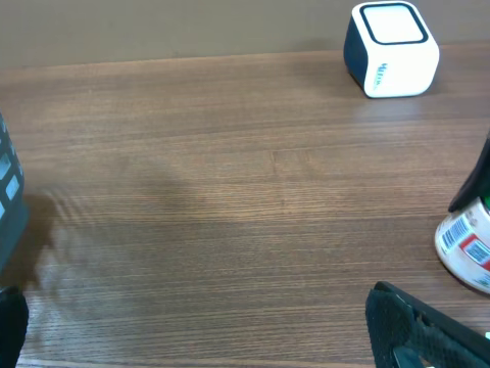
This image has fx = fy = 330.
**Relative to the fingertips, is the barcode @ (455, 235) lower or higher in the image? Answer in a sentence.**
The barcode @ (455, 235) is higher in the image.

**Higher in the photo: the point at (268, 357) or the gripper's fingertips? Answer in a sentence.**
In the photo, the gripper's fingertips appear higher than the point at (268, 357).

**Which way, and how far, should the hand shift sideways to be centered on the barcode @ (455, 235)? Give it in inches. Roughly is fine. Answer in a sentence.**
Relative to the jaws, the side-to-side position of the barcode @ (455, 235) is 7 in to the right.

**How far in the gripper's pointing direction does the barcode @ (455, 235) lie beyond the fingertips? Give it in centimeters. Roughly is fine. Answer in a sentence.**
Depth-wise, along the approach, the barcode @ (455, 235) lies in front of the fingers by 13 cm.

